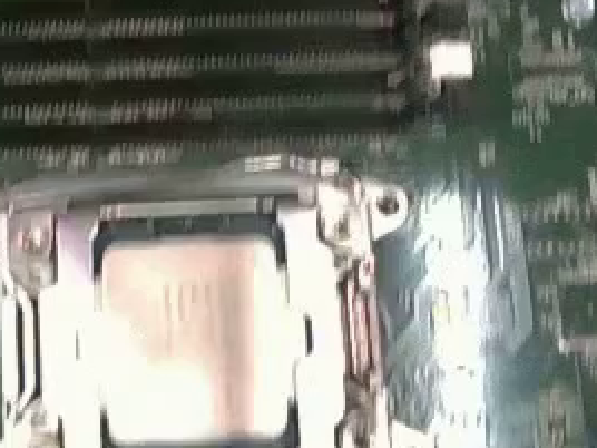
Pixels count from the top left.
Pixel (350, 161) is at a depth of 0.21 m.
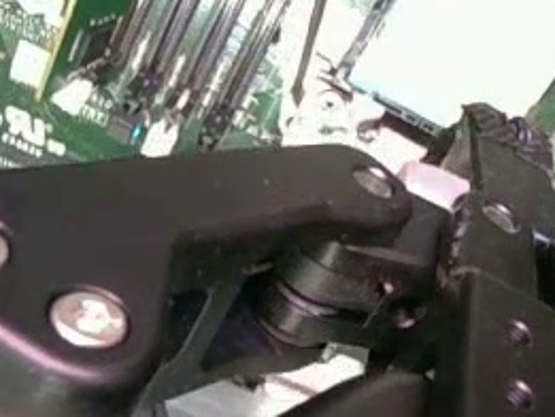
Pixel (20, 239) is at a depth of 0.08 m.
